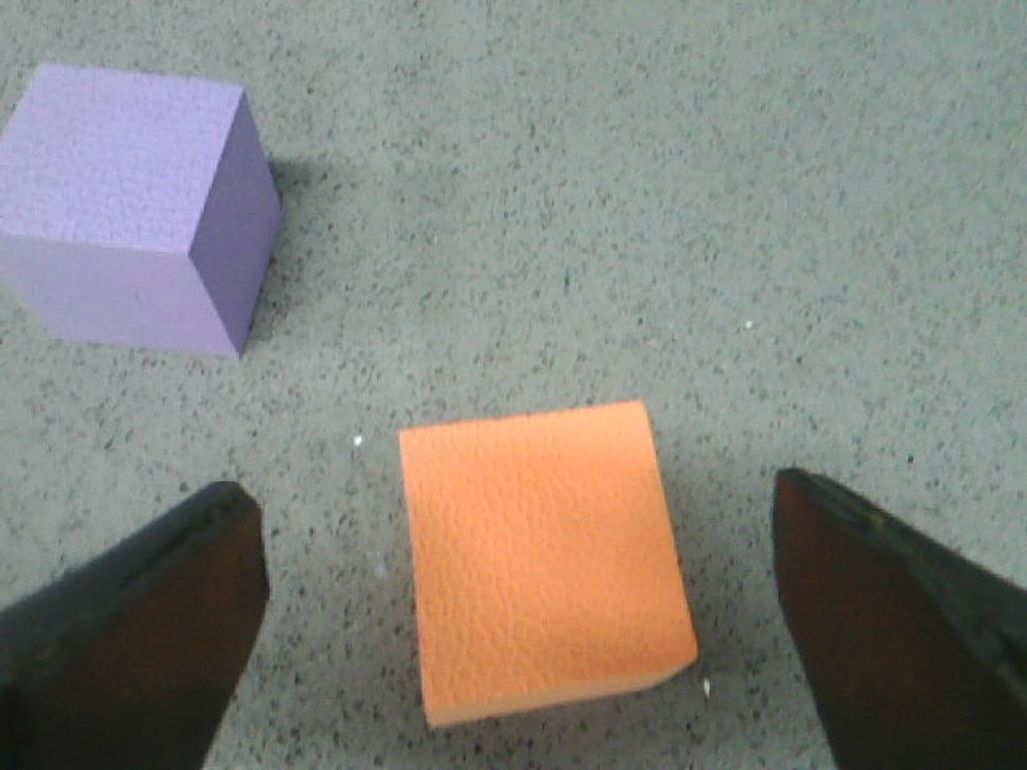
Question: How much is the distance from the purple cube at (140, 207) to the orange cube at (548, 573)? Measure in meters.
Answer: approx. 0.140 meters

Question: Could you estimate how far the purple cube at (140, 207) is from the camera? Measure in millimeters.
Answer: approx. 206 millimeters

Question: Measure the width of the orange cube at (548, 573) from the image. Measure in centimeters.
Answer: approx. 5.6 centimeters

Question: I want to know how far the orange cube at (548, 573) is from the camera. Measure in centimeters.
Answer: approx. 16.9 centimeters

